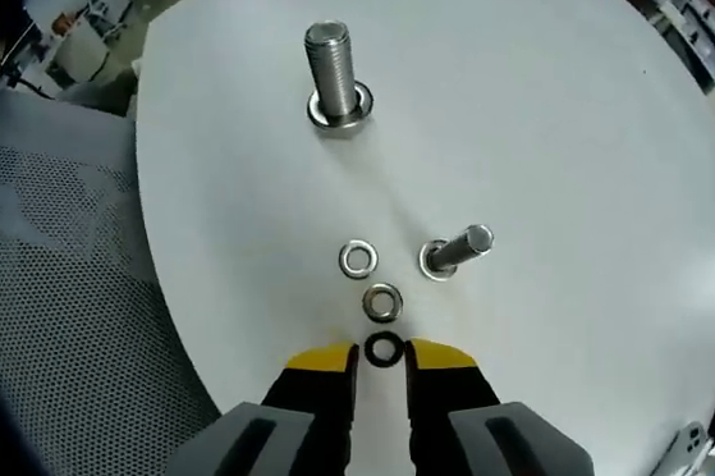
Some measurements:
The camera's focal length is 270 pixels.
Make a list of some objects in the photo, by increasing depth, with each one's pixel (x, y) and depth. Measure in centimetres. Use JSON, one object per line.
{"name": "silver metal bolt", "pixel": [328, 45], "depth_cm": 9.0}
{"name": "silver metal bolt", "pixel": [439, 260], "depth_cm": 11.6}
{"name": "silver metal washer", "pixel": [393, 292], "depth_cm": 13.1}
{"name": "silver metal washer", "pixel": [427, 248], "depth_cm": 13.5}
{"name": "silver metal washer", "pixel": [354, 245], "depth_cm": 13.7}

